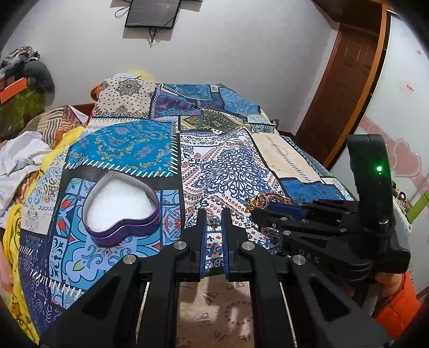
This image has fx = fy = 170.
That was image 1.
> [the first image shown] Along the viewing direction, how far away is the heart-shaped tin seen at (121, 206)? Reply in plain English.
The distance from the camera to the heart-shaped tin seen at (121, 206) is 17.6 cm.
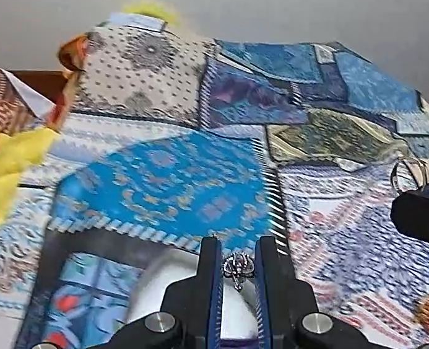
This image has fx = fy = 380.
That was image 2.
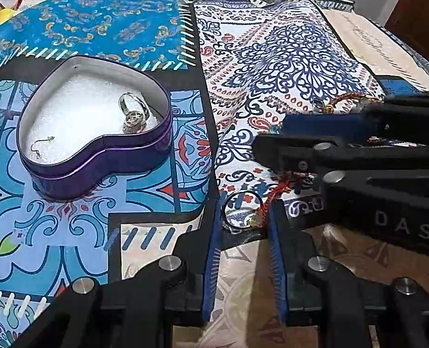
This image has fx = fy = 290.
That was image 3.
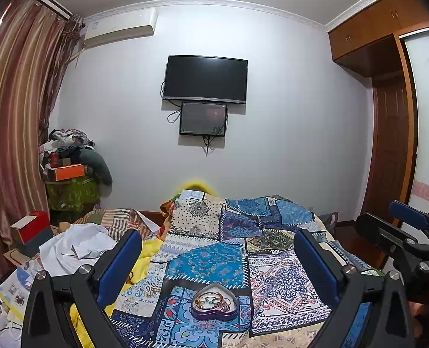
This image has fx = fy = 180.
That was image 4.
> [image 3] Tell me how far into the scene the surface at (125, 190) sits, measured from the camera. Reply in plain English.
The camera sees the surface at (125, 190) at a depth of 16.7 cm.
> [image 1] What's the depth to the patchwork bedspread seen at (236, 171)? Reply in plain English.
Judging by eye, the patchwork bedspread seen at (236, 171) is 25.0 cm from the camera.
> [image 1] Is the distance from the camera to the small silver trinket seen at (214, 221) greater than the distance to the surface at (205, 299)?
yes
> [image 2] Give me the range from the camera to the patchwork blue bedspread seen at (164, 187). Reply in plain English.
The depth of the patchwork blue bedspread seen at (164, 187) is 38.3 cm.
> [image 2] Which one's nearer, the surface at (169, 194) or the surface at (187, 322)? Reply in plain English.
Looking at the surface at (169, 194) and the surface at (187, 322), the camera sits closer to the surface at (187, 322).
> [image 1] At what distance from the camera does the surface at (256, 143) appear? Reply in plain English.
The camera is separated from the surface at (256, 143) by 36.1 cm.
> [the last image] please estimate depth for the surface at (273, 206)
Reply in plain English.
The distance from the camera to the surface at (273, 206) is 100.1 cm.
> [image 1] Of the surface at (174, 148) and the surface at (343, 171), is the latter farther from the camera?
yes
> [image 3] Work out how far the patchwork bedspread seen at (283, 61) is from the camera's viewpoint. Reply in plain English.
The camera is separated from the patchwork bedspread seen at (283, 61) by 21.3 cm.
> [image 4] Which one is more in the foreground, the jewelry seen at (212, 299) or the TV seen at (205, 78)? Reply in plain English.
Of the jewelry seen at (212, 299) and the TV seen at (205, 78), the one in front from the camera's view is the jewelry.
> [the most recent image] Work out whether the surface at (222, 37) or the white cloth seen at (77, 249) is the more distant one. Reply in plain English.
Of the surface at (222, 37) and the white cloth seen at (77, 249), the one with the larger depth is the surface at (222, 37).
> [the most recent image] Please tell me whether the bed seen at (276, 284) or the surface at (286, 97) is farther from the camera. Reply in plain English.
Of the bed seen at (276, 284) and the surface at (286, 97), the more remote from the camera is the surface at (286, 97).
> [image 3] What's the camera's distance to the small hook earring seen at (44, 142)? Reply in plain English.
From the lens, the small hook earring seen at (44, 142) is about 15.5 cm away.
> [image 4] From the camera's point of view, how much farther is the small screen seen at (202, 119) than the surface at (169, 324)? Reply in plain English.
The difference in camera distance, the small screen seen at (202, 119) minus the surface at (169, 324), is 123.9 cm.
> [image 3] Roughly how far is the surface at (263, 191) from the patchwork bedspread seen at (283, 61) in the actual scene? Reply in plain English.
In the real scene, the surface at (263, 191) and the patchwork bedspread seen at (283, 61) are separated by 13.0 cm, point to point.
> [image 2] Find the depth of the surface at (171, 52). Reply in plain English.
The range from the camera to the surface at (171, 52) is 67.7 cm.
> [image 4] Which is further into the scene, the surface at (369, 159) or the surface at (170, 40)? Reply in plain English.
Measured from the camera, the farther of the surface at (369, 159) and the surface at (170, 40) is the surface at (369, 159).
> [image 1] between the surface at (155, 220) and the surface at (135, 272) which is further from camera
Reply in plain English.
Comparing the surface at (155, 220) with the surface at (135, 272), the object at greater depth is the surface at (155, 220).
